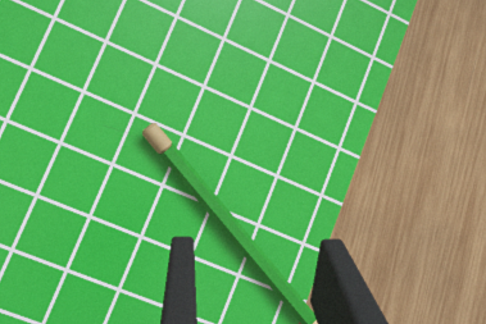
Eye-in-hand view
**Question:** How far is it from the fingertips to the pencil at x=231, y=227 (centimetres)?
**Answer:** I'd put it at 7.4 cm.

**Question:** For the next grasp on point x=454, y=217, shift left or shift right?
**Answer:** Should be right.

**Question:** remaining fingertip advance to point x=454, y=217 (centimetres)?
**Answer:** Close to 8.9 cm.

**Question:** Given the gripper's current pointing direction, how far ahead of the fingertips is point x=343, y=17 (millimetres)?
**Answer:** 122 mm in the pointing direction.

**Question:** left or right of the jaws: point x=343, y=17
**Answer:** Right for point x=343, y=17.

